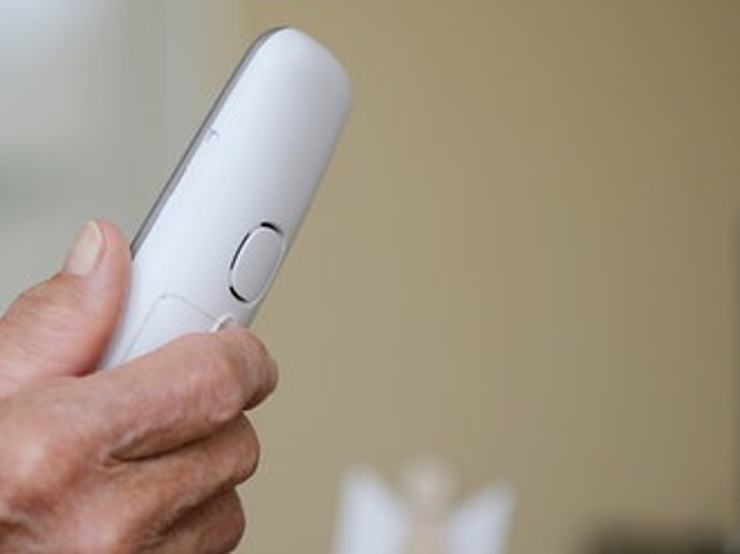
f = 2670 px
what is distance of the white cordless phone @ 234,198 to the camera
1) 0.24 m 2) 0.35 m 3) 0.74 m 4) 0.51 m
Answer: 3) 0.74 m
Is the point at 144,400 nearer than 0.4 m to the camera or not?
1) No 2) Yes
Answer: 1) No
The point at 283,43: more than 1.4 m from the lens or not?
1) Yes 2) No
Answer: 2) No
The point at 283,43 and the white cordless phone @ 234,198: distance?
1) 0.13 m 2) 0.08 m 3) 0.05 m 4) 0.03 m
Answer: 3) 0.05 m
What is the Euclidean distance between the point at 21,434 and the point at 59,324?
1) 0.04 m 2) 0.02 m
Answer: 1) 0.04 m
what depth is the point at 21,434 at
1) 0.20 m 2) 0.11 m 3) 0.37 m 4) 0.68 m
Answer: 4) 0.68 m
